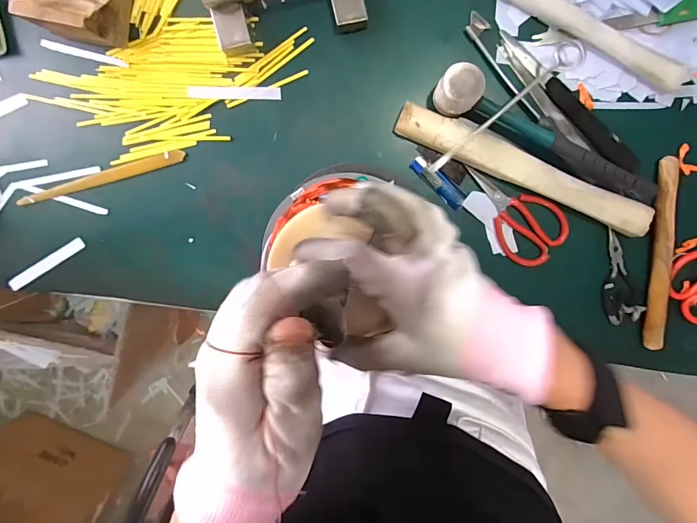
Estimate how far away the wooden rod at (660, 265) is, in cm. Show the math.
Edges: (670, 156), (652, 350)
True span across the view ≈ 25.3 cm
Span in pixels = √((670 − 652)² + (350 − 156)²) = 195 px
Focal length ≈ 380 px
Depth = focal length × true span ÷ span in pixels = 380 × 25.3 ÷ 195 = 49.3 cm
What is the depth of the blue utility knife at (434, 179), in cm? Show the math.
Edges: (414, 158), (462, 205)
True span across the view ≈ 8.5 cm
Span in pixels = √((462 − 414)² + (205 − 158)²) = 67 px
Depth = focal length × true span ÷ span in pixels = 380 × 8.5 ÷ 67 = 48.2 cm
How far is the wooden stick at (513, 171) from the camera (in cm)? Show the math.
Edges: (398, 113), (650, 224)
True span across the view ≈ 34.2 cm
Span in pixels = √((650 − 398)² + (224 − 113)²) = 275 px
Depth = focal length × true span ÷ span in pixels = 380 × 34.2 ÷ 275 = 47.3 cm
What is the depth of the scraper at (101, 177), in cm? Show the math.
Edges: (17, 204), (186, 153)
True span across the view ≈ 22.2 cm
Span in pixels = √((186 − 17)² + (204 − 153)²) = 177 px
Depth = focal length × true span ÷ span in pixels = 380 × 22.2 ÷ 177 = 47.7 cm
